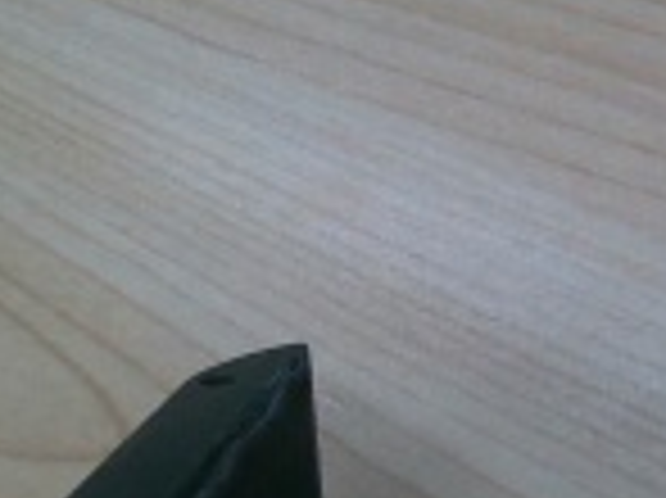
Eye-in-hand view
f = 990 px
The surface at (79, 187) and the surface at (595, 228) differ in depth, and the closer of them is the surface at (595, 228).
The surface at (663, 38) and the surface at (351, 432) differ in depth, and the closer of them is the surface at (351, 432).
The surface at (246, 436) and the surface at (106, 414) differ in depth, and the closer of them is the surface at (246, 436).
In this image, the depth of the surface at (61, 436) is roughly 119 millimetres.
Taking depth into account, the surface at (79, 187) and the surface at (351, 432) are 52 millimetres apart.
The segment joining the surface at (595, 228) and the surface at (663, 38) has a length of 35 millimetres.
